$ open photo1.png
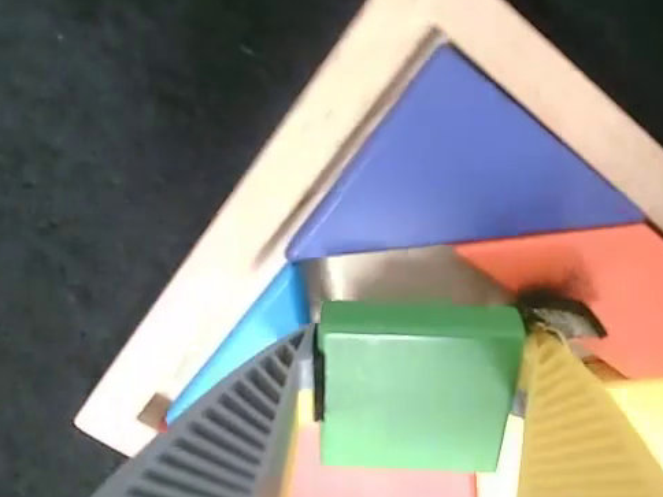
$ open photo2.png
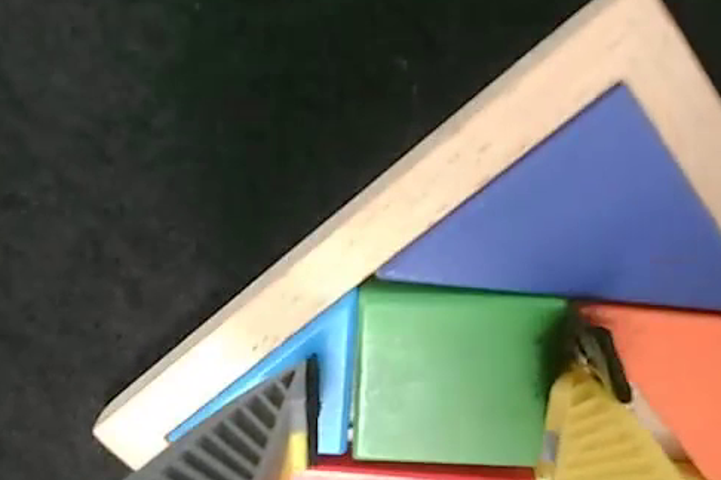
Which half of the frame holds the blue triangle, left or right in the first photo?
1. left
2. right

2

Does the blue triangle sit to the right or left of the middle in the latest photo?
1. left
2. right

2

